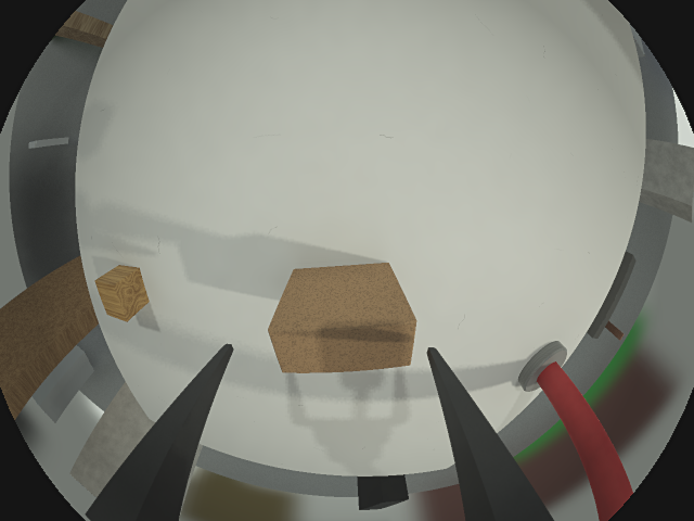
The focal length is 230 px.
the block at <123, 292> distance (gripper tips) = 7.9in
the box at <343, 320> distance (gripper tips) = 0.7in
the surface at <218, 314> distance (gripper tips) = 5.3in
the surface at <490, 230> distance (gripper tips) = 6.0in
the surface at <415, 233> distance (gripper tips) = 4.1in
